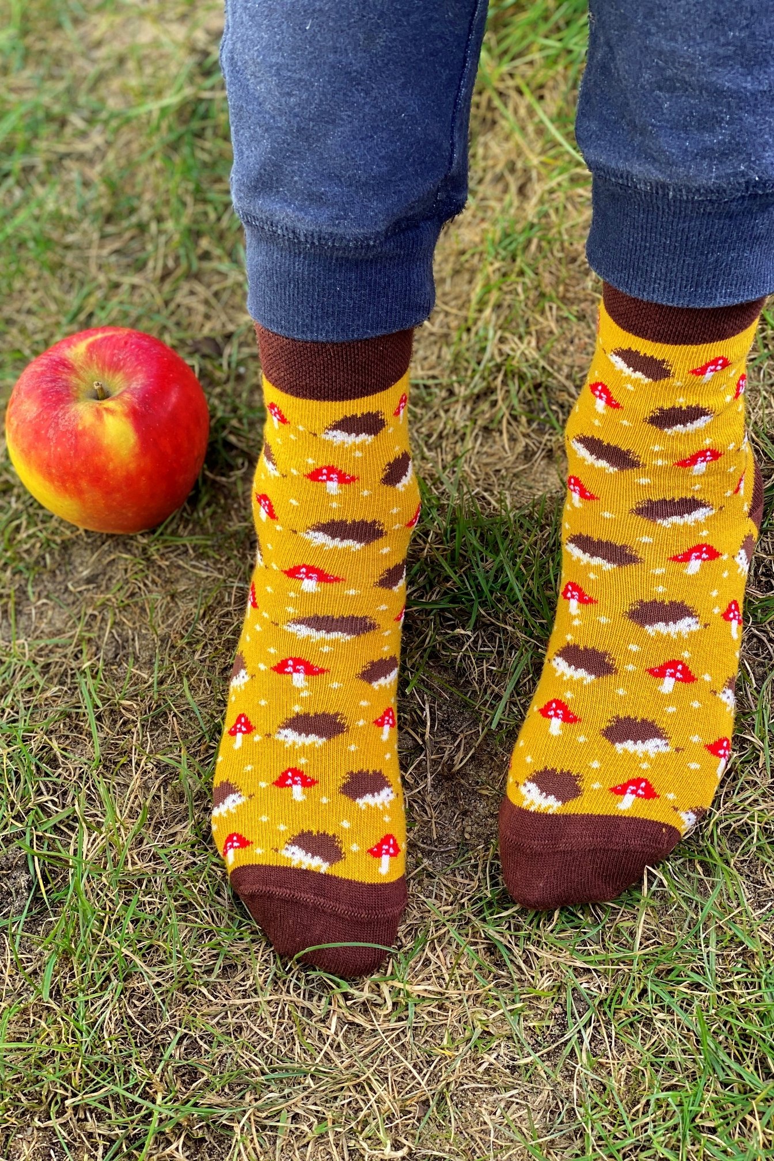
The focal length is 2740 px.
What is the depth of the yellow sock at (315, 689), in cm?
93.4
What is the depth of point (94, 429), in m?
0.998
